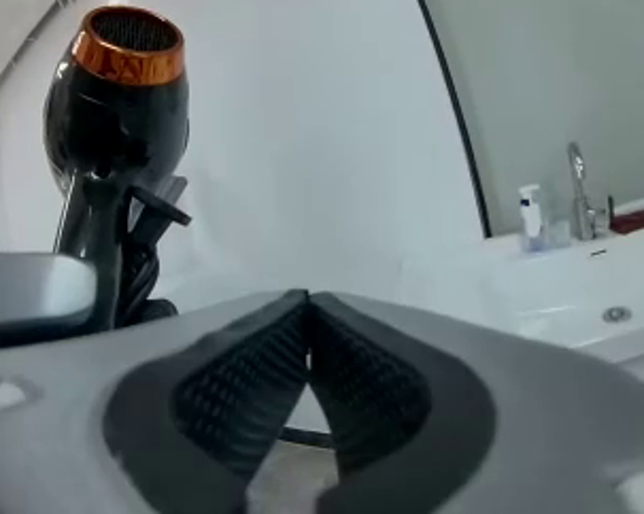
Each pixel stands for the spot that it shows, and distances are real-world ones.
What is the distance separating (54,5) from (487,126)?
3009 mm

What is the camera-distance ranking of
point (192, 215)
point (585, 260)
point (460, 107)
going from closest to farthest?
point (585, 260)
point (460, 107)
point (192, 215)

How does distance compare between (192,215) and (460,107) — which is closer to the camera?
(460,107)

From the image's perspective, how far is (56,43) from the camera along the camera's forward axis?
151.8cm

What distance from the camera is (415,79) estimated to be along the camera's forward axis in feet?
2.683

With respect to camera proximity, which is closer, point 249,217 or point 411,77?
point 411,77

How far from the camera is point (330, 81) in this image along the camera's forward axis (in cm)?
91.4

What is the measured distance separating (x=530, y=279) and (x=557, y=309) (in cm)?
10.4

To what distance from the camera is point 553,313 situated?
0.764 metres

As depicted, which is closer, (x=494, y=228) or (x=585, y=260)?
(x=585, y=260)

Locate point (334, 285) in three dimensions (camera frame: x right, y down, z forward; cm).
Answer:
(4.3, 9.8, 113.4)

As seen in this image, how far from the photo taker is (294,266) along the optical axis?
1.173 meters

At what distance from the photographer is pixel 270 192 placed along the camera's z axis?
1.122m

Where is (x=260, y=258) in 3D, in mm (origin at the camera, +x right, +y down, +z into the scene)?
(-229, 9, 1222)

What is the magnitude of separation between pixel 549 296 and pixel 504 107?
58.1 centimetres

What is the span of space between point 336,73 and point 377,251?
1.925ft

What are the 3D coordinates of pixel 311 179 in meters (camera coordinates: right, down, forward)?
(-0.034, -0.252, 1.046)

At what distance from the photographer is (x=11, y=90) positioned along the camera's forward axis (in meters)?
2.009

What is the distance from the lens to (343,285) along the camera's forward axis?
112.2cm

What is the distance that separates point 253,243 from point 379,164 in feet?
1.831

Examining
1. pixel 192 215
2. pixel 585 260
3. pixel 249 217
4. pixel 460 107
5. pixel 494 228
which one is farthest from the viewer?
pixel 192 215

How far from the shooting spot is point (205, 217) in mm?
1279

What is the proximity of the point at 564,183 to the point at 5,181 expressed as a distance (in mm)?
4271
